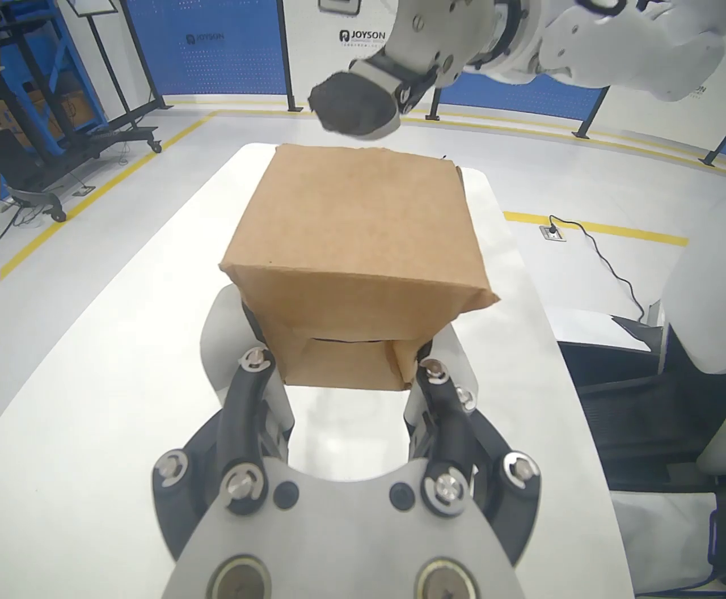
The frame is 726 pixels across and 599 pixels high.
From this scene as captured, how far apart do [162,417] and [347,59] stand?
10.387ft

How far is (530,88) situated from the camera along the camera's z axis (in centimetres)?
227.5

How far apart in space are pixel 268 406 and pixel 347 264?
5.1 centimetres

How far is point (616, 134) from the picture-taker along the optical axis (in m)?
2.475

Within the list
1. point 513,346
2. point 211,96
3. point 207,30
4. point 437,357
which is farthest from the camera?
point 211,96

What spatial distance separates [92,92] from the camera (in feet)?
6.812

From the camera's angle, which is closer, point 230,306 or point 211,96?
point 230,306

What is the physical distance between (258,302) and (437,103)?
3.204m

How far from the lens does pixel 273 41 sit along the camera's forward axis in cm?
233.8

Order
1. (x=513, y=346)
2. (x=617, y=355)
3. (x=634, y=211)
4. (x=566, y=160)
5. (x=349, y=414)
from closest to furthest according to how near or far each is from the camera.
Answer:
1. (x=349, y=414)
2. (x=513, y=346)
3. (x=617, y=355)
4. (x=634, y=211)
5. (x=566, y=160)

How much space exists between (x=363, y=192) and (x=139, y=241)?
1720mm

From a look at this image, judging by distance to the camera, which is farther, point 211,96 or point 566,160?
point 211,96

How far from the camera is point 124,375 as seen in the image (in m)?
0.277

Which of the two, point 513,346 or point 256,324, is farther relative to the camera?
point 513,346

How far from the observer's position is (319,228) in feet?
0.283

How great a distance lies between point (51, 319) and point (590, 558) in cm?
169.0

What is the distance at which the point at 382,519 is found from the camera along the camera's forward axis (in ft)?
0.172

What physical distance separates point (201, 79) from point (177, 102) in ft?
1.490

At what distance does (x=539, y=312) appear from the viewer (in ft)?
1.197

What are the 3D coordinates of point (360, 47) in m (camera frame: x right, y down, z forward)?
(0.119, -2.275, 2.279)

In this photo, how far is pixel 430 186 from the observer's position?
103mm

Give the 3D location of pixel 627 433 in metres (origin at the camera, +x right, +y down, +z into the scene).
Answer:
(0.583, 0.267, 0.515)

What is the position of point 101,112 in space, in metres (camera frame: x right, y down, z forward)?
(-2.168, -1.700, 2.180)
